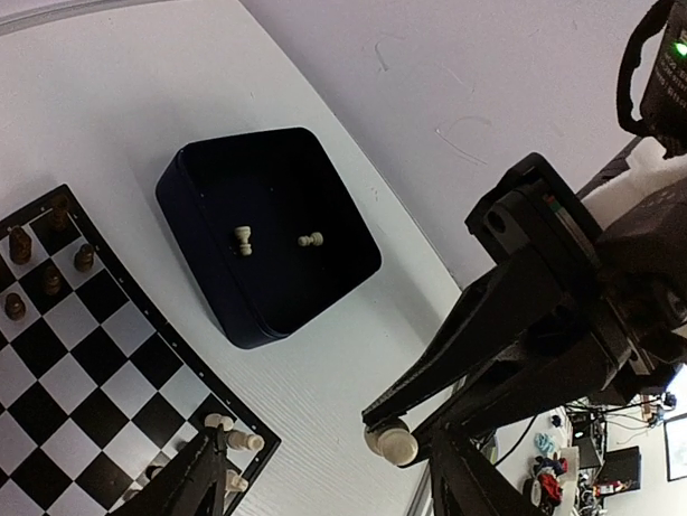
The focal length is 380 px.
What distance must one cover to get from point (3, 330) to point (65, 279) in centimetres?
6.1

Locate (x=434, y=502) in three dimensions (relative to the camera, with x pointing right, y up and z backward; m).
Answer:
(0.023, -0.062, -0.081)

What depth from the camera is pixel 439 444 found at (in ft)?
0.27

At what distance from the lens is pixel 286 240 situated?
0.41 m

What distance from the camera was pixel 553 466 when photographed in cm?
63.4

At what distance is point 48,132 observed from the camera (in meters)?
0.25

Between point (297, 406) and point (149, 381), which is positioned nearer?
point (149, 381)

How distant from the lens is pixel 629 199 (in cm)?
12.2

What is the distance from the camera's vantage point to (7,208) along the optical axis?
0.21m

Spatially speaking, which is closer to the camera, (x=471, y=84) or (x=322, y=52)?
(x=471, y=84)

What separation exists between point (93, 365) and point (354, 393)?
26.9cm

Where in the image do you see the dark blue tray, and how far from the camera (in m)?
[207, 270], 0.303 m

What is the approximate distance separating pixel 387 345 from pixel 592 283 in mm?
374

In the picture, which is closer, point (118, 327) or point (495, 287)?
point (495, 287)

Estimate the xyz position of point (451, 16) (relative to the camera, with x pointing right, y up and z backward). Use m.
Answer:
(0.156, 0.340, -0.449)

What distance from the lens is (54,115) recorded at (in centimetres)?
26.0

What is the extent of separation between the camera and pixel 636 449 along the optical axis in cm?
285.1

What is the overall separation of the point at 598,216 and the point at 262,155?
35.7 cm
